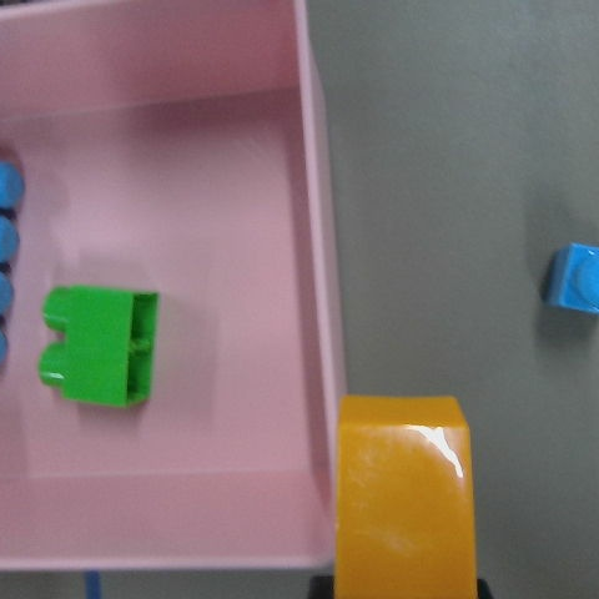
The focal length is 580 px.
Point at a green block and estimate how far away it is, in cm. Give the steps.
Pixel: (101, 365)
Opposite edges: (92, 402), (102, 288)
Span in pixels = √((102 - 92)² + (402 - 288)²) = 114 px
Actual span ≈ 6.3 cm
Distance = focal length × actual span / span in pixels = 580 × 6.3 / 114 = 32.1 cm
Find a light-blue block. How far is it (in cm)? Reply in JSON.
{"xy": [594, 280], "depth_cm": 26.6}
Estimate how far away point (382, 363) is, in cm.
33.3
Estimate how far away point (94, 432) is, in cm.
35.4
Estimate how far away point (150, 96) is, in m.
0.342
